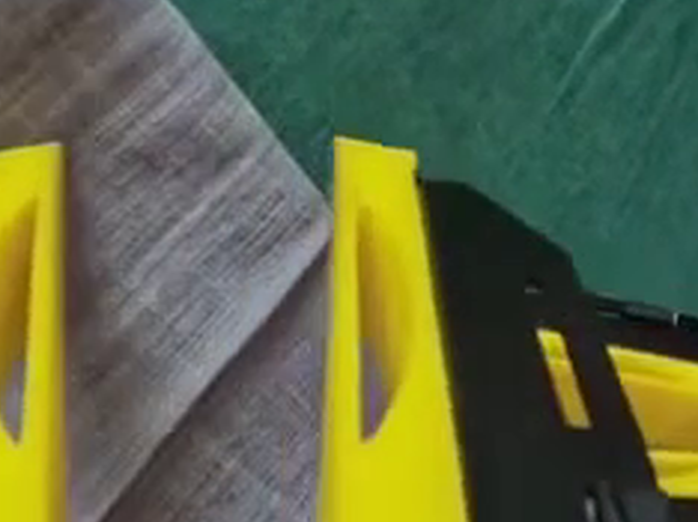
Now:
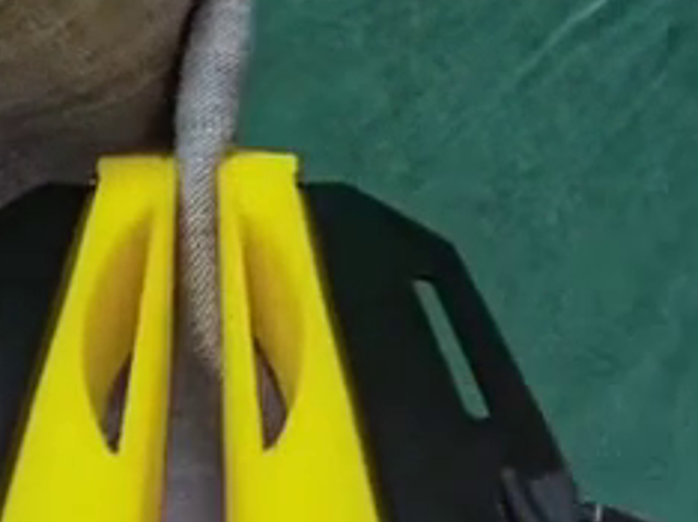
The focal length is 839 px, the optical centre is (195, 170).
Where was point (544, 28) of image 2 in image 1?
[570, 45]
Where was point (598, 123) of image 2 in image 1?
[630, 134]
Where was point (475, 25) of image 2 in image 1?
[509, 51]
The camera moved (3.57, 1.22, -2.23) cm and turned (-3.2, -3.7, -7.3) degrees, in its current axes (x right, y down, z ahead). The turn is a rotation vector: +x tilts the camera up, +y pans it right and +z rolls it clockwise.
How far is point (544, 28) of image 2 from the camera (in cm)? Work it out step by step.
Same point in image 1: (570, 45)
Lens distortion: too large to triangulate
Depth ≈ 34.3 cm
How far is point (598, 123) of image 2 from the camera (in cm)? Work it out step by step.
Same point in image 1: (630, 134)
Lens distortion: too large to triangulate
Depth ≈ 35.4 cm
